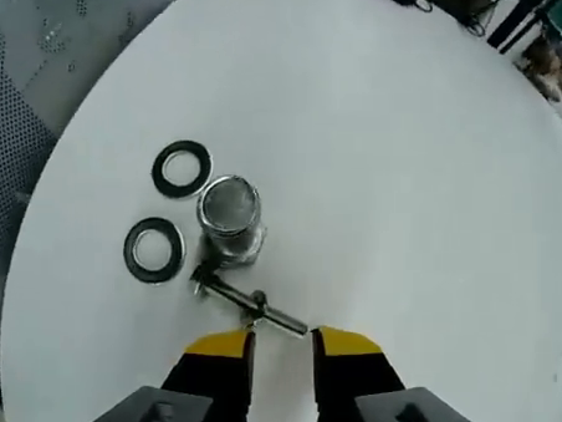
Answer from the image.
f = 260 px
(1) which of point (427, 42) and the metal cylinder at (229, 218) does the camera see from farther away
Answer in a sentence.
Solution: Between point (427, 42) and the metal cylinder at (229, 218), the more distant from the lens is point (427, 42).
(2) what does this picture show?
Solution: a gripper with yellow and black fingers close to some small metal hardware on a white round-edged table.
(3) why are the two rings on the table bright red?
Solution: they aren't red, they're black and silvery
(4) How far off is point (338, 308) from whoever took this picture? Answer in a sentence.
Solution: Judging by eye, point (338, 308) is 5.4in from the camera.
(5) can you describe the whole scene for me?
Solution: a few small metal parts sit on a white, rounded tabletop, including two dark-rimmed rings, an upright silver cylindrical piece and a thin metal rod. the black and yellow tips of a gripper reach in from the bottom. a grey surface shows at the top left and some dark clutter at the top right.
